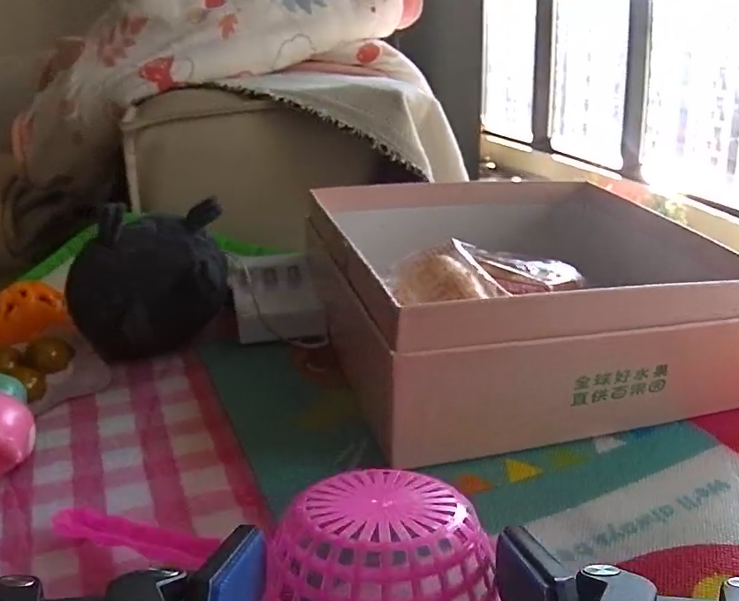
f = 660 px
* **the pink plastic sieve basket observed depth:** 0.123 m
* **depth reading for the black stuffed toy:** 0.316 m
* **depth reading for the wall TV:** Not in frame
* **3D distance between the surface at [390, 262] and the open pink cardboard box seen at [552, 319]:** 0.188 m
